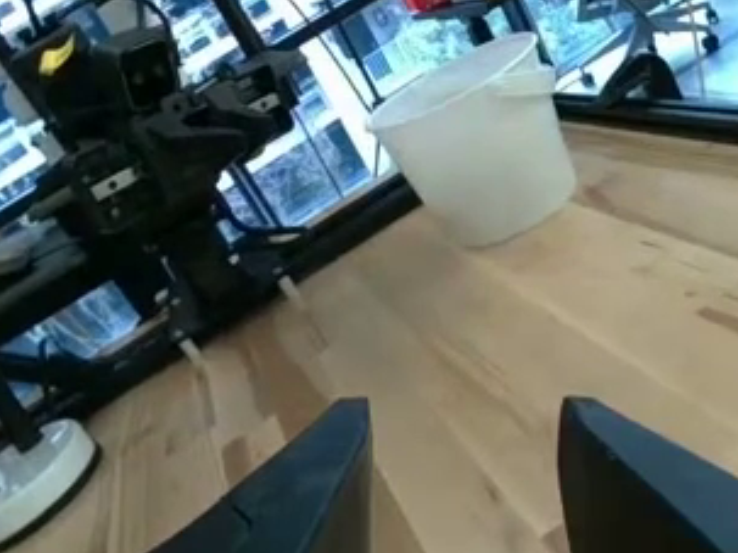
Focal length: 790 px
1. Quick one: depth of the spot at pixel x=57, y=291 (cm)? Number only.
118.2
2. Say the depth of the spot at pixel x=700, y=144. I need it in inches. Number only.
22.2
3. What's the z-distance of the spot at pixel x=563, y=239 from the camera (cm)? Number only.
54.8
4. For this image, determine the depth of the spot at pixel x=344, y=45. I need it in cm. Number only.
339.7
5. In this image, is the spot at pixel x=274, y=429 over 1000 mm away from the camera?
no
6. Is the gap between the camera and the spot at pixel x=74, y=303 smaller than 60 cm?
no
